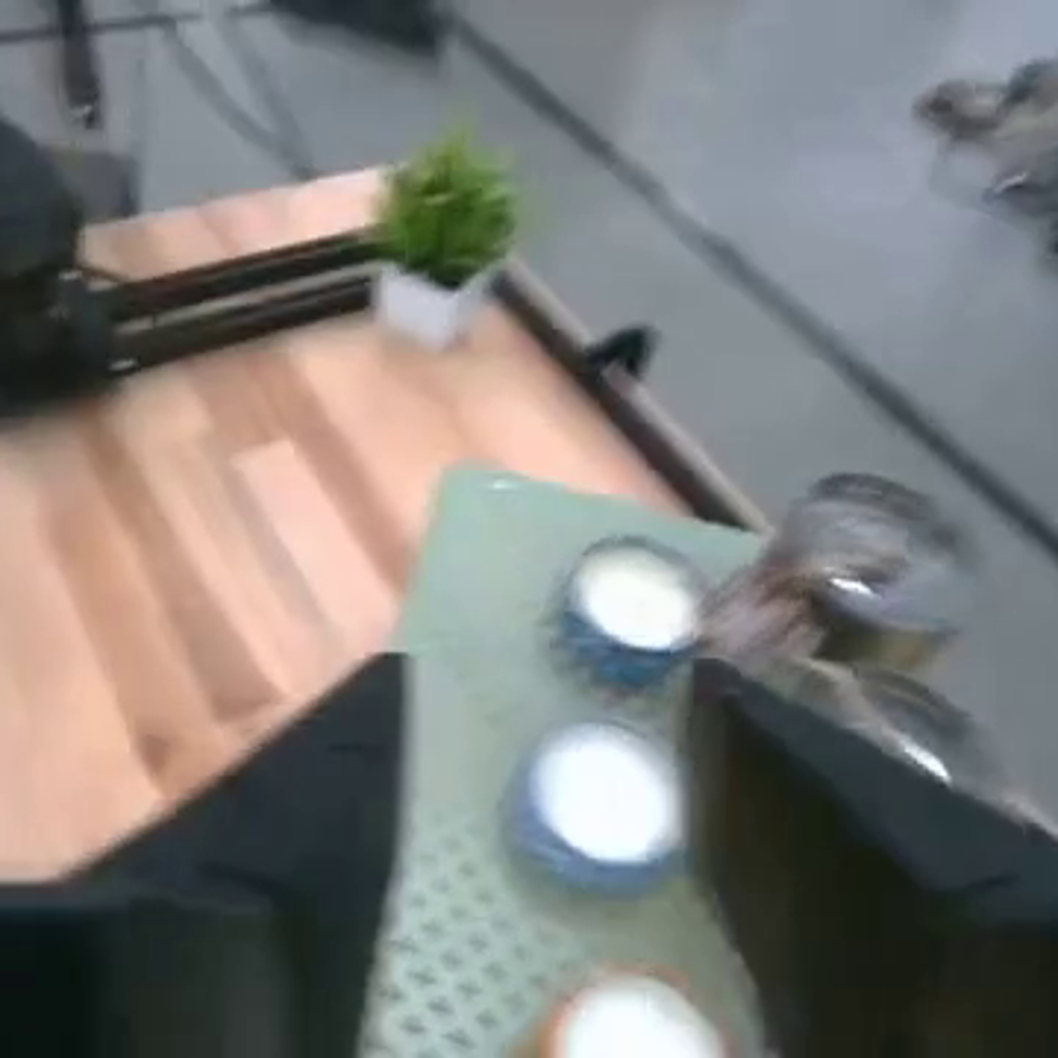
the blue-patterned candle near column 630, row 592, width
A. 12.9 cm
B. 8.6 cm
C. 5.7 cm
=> C
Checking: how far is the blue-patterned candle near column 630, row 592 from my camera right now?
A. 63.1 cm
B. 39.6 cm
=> B
